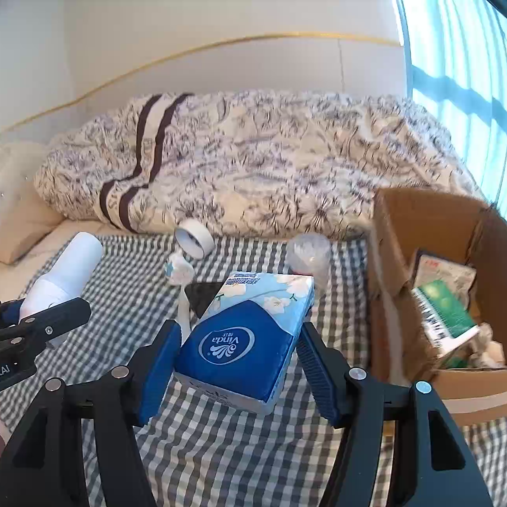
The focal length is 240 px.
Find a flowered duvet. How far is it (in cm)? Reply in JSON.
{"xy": [259, 157], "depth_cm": 57.0}
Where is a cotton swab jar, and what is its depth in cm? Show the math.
Location: (310, 255)
Edges: (287, 265), (329, 268)
Span in pixels = sqrt((329 - 287)**2 + (268 - 265)**2) = 42 px
Real span ~ 6.0 cm
Depth = focal length * real span / span in pixels = 240 * 6.0 / 42 = 34.3 cm
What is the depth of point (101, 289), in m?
0.448
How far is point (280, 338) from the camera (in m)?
0.096
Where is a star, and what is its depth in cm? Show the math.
Location: (179, 272)
Edges: (168, 280), (188, 261)
Span in pixels = sqrt((188 - 168)**2 + (280 - 261)**2) = 28 px
Real span ~ 4.8 cm
Depth = focal length * real span / span in pixels = 240 * 4.8 / 28 = 41.1 cm
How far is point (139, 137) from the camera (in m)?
0.722
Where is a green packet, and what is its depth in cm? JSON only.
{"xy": [443, 309], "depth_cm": 19.0}
